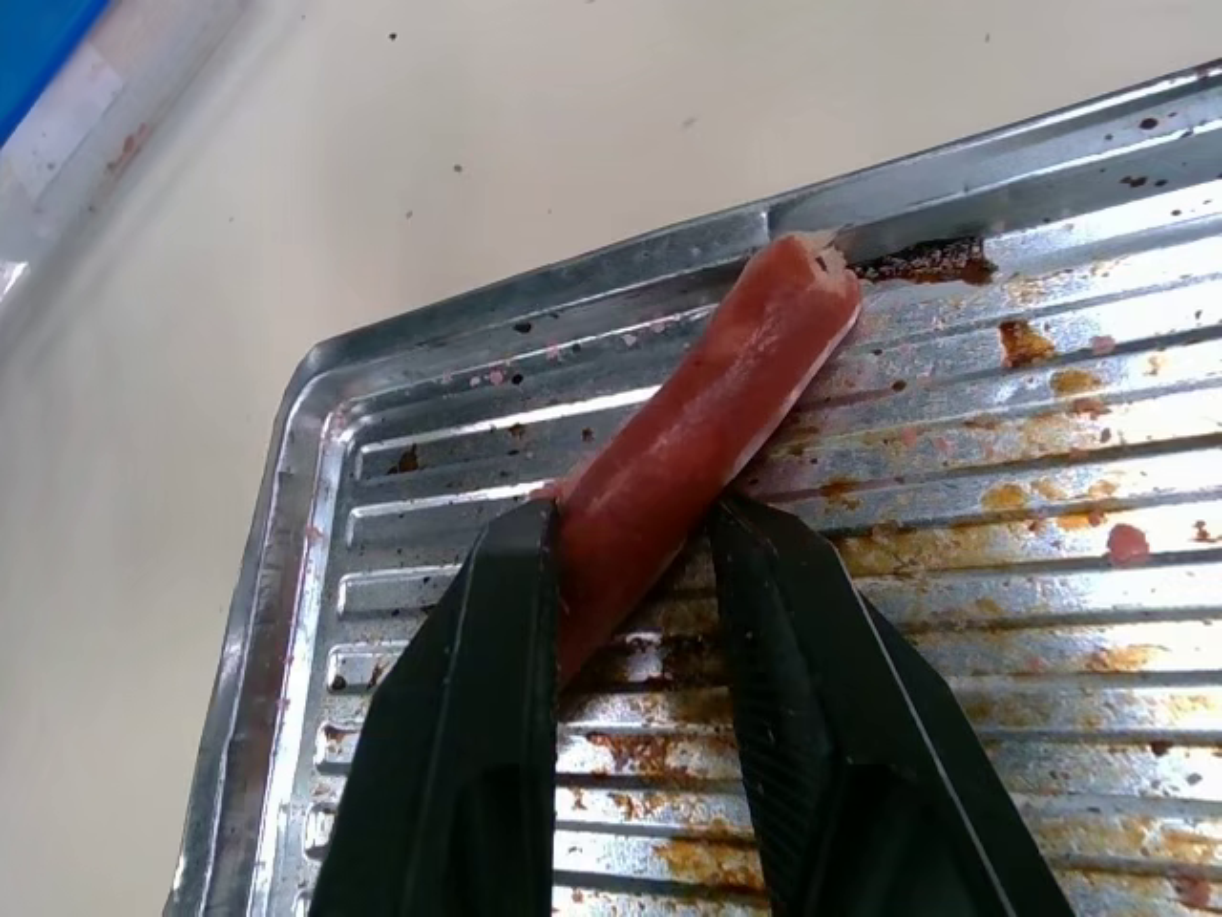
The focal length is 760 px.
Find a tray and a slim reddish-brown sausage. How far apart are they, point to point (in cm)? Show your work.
Tray: at (1020, 415), depth ≈ 9.0 cm
Slim reddish-brown sausage: at (631, 511), depth ≈ 9.3 cm
Offset in the image plane ≈ 4.8 cm
Depth offset = 9.3 − 9.0 = 0.3 cm
Distance = √(offset in the image plane² + depth offset²) = √(4.8² + 0.3²) = 4.8 cm
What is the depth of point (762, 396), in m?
0.093
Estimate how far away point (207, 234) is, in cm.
19.8
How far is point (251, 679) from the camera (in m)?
0.128
